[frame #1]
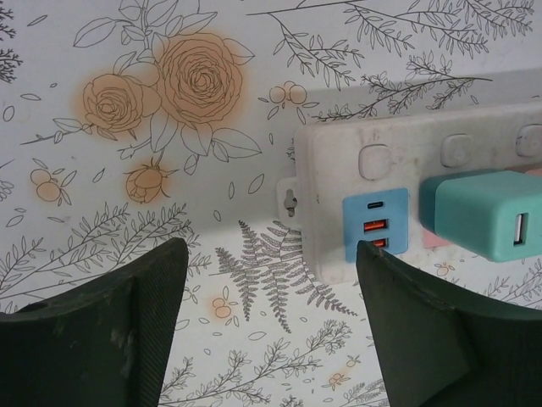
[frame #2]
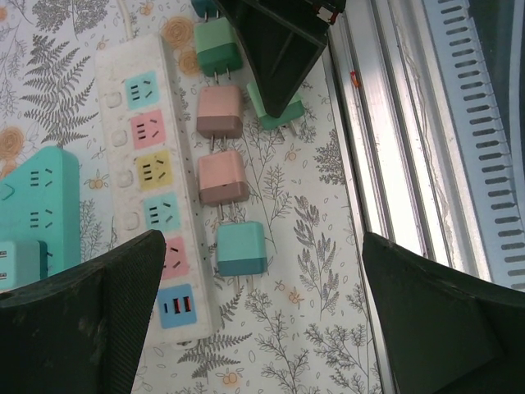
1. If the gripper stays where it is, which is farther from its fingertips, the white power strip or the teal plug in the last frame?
the white power strip
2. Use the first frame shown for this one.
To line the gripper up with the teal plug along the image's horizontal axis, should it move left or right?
right
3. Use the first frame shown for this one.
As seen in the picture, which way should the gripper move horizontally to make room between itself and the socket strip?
left
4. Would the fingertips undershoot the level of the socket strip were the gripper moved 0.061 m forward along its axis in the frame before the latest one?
nope
